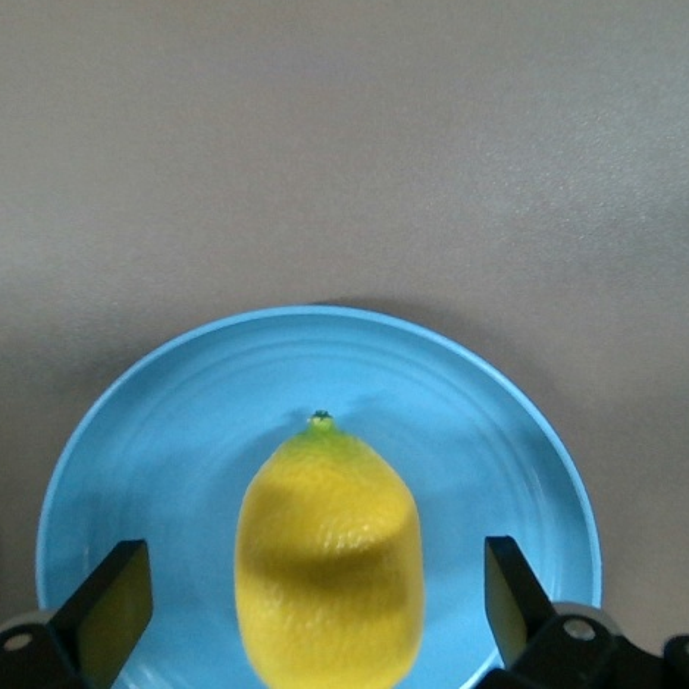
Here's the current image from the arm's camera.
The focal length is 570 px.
In this shot, the vertical image direction of the lemon with respect to the blue plate at [149, 441] is down.
The horizontal direction the blue plate at [149, 441] must move in the image to reach the lemon is right.
